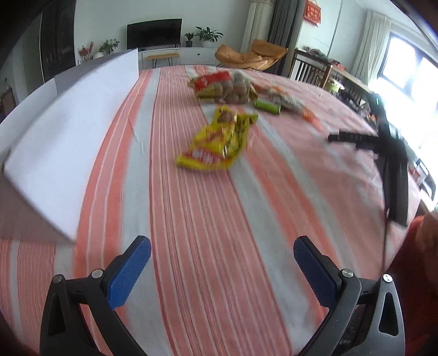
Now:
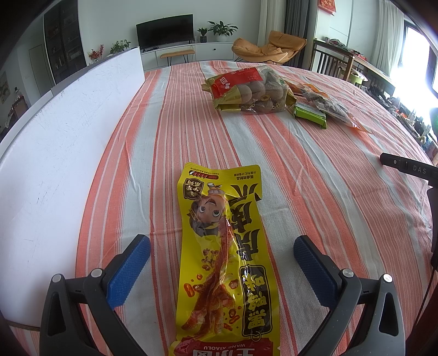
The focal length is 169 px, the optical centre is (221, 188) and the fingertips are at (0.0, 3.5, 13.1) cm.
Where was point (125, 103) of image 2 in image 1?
[125, 93]
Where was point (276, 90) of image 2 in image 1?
[241, 87]
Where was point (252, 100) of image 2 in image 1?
[223, 93]
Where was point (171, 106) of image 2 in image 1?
[162, 96]
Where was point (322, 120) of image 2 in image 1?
[277, 109]
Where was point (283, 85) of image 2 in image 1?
[247, 84]
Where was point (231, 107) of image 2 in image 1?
[207, 98]
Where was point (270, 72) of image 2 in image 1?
[238, 74]
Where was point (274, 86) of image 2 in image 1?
[240, 84]
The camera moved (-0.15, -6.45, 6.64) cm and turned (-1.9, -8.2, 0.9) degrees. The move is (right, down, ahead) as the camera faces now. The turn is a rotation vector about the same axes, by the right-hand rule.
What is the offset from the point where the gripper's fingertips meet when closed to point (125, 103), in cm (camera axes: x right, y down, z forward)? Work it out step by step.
Match in image 1: (125, 93)
Lens distortion: too large to triangulate
Depth ≈ 23.0 cm
Right of the camera ≈ -16.6 cm
Down from the camera ≈ -14.6 cm
From the fingertips = (right, down, depth) - fingertips = (-16.6, -14.6, 23.0) - (0.0, 3.5, 13.1) = (-16.6, -18.1, 9.9) cm
Between the fingers? no
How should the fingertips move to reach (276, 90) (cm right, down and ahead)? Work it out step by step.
Match in image 1: (241, 87)
Lens distortion: too large to triangulate
Depth ≈ 18.5 cm
Right of the camera ≈ 7.2 cm
Down from the camera ≈ -12.9 cm
From the fingertips = (right, down, depth) - fingertips = (7.2, -12.9, 18.5) - (0.0, 3.5, 13.1) = (7.2, -16.4, 5.4) cm
Between the fingers? no
